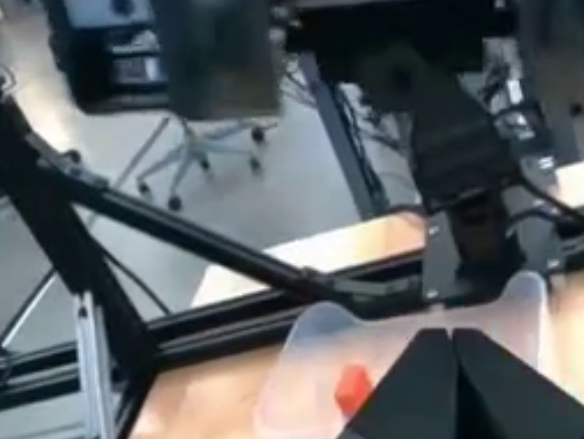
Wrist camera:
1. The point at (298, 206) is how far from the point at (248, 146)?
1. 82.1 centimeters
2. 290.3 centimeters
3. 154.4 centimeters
1
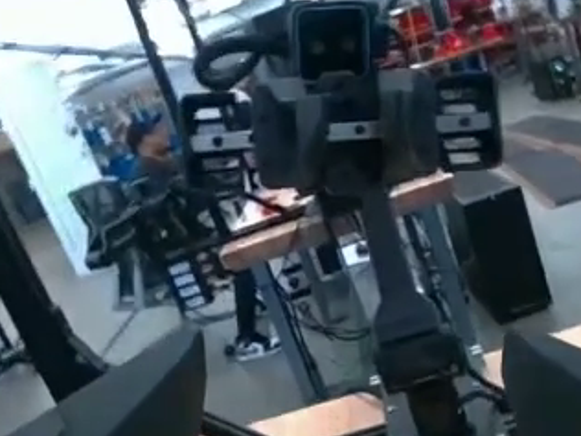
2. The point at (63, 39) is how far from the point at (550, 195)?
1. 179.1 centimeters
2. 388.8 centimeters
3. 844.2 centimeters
2
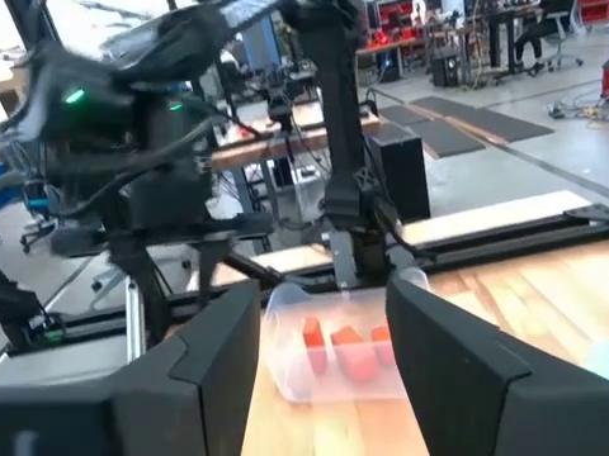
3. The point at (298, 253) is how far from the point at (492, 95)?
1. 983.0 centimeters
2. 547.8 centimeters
2
